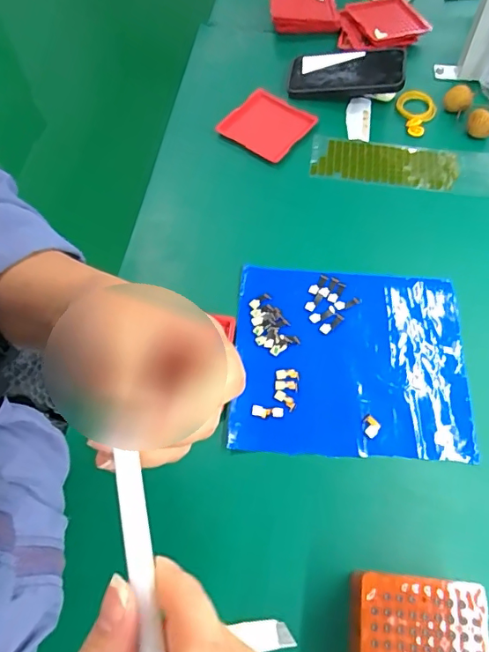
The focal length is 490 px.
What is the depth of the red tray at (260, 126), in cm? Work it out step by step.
Opposite edges: (215, 131), (317, 119)
Real span ≈ 13.7 cm
Apparent span = √((317 − 215)² + (131 − 119)²) = 103 px
Distance = focal length × real span ÷ apparent span = 490 × 13.7 ÷ 103 = 65.2 cm
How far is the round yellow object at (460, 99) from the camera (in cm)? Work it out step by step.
Opposite edges: (443, 99), (473, 99)
Real span ≈ 4.1 cm
Apparent span = 473 − 443 = 30 px
Distance = focal length × real span ÷ apparent span = 490 × 4.1 ÷ 30 = 67.0 cm
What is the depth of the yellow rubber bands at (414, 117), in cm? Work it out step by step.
Opposite edges: (415, 90), (415, 138)
Real span ≈ 6.6 cm
Apparent span = 138 − 90 = 48 px
Distance = focal length × real span ÷ apparent span = 490 × 6.6 ÷ 48 = 67.4 cm
